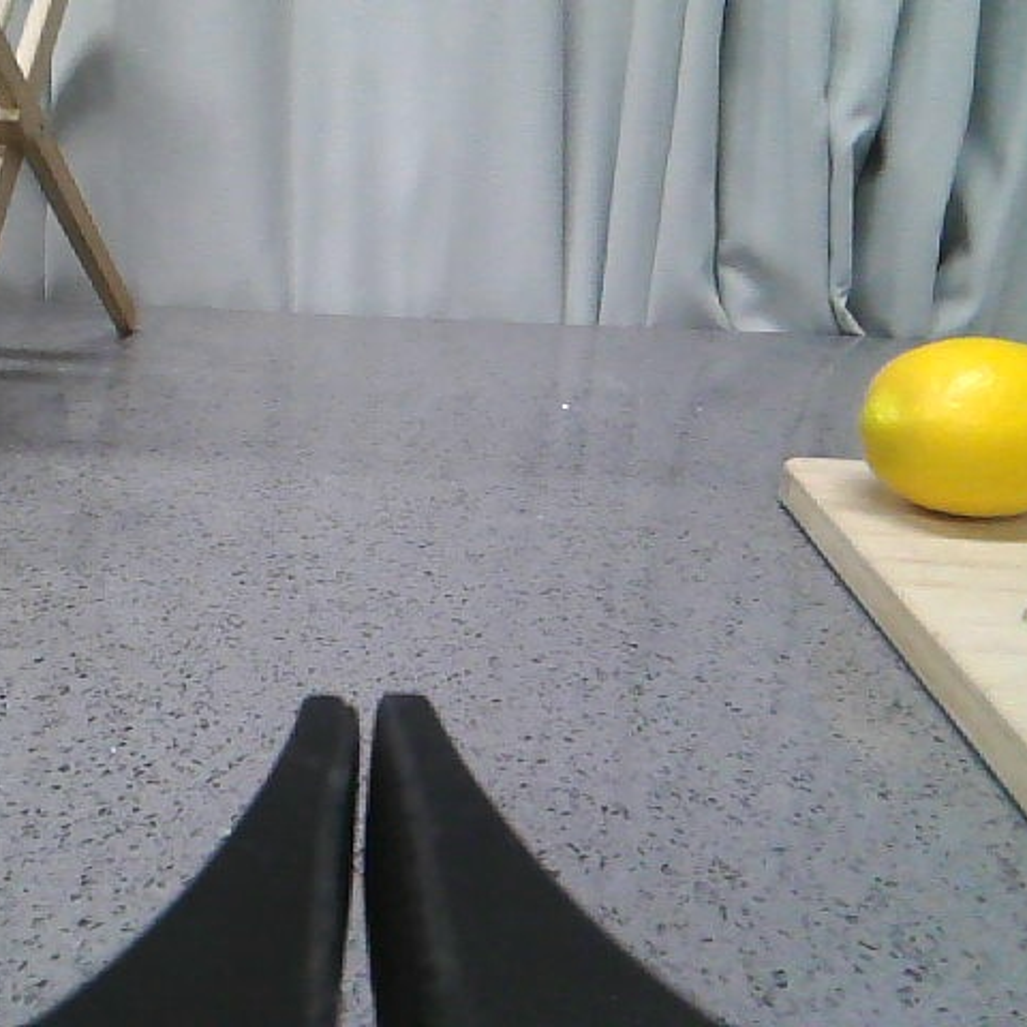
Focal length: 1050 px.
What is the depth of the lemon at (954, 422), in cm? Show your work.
Real size ≈ 6.1 cm
Endpoints: (954, 339), (954, 514)
Apparent size = 514 - 339 = 175 px
Distance from the camera = focal length · real size / apparent size = 1050 · 6.1 / 175 = 36.6 cm
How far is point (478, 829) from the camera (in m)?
0.083
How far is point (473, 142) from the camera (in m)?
0.713
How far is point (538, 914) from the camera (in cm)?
7.1
